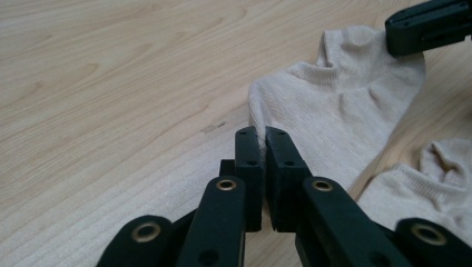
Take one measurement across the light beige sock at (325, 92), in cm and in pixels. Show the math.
Physical size: about 8.2 cm
Endpoints: (288, 69), (390, 132)
Apparent size = sqrt((390 - 288)^2 + (132 - 69)^2) = 120 px
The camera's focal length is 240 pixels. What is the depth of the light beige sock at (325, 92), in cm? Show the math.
Depth = focal length * physical size / apparent size = 240 * 8.2 / 120 = 16.4 cm
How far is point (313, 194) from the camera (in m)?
0.07
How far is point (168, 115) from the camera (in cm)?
17.8
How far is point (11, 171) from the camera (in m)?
0.14
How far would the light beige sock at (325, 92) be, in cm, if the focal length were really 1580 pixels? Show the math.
Depth = focal length * physical size / apparent size = 1580 * 8.2 / 120 = 108.0 cm
